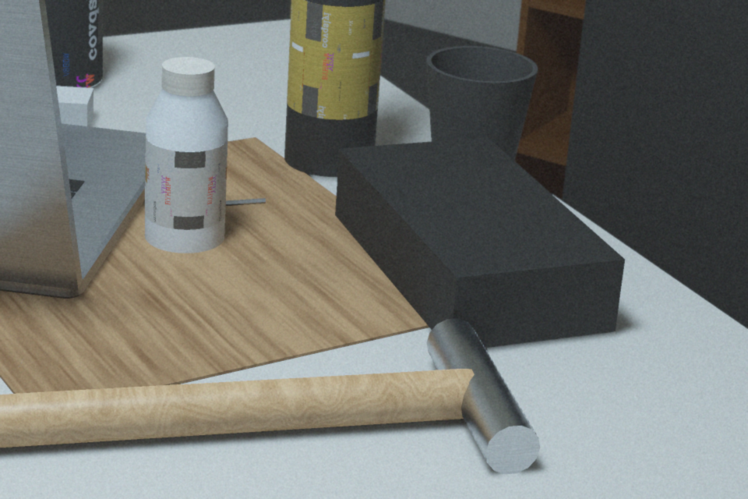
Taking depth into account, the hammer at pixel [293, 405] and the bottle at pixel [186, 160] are 21.5 cm apart.
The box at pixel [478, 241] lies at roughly 96.7 cm from the camera.
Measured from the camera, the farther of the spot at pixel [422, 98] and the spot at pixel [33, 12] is the spot at pixel [422, 98].
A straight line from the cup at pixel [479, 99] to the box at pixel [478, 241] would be 17.2 cm long.
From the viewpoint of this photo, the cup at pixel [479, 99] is 111.3 cm away.
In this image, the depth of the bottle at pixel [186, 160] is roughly 101.1 cm.
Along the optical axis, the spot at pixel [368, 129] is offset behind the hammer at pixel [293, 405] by 30.5 cm.
